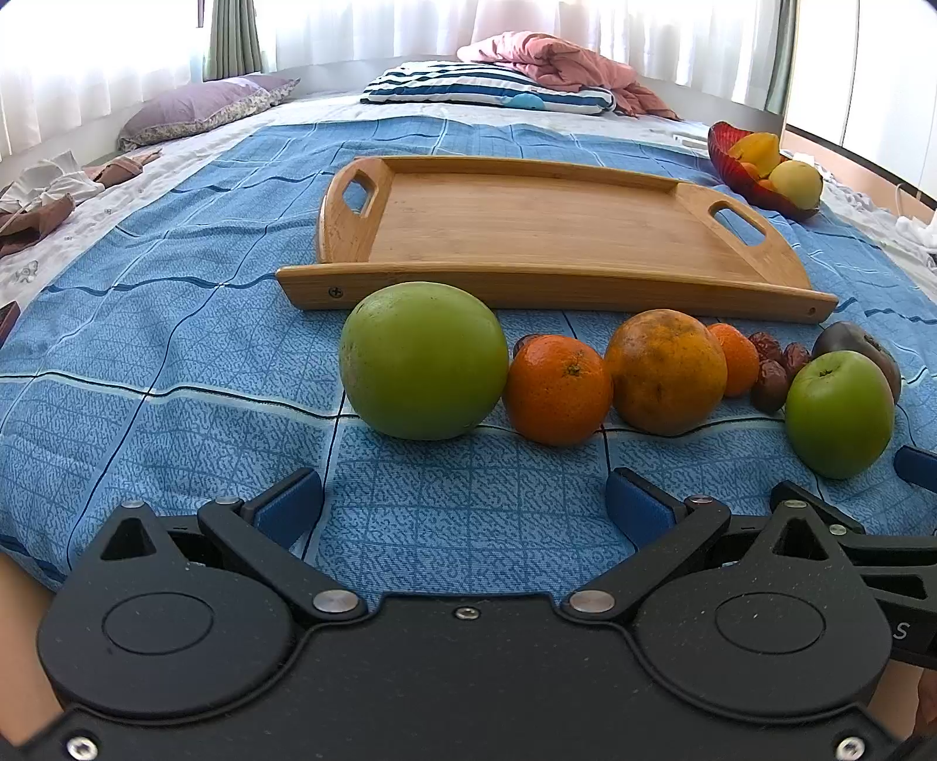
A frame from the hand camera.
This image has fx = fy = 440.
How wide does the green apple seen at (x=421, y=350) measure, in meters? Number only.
0.059
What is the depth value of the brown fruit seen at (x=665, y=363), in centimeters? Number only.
15.4
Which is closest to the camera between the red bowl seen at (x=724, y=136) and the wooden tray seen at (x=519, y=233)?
wooden tray
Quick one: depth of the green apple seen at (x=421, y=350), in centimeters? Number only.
13.7
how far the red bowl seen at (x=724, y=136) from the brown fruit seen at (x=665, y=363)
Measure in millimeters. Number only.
664
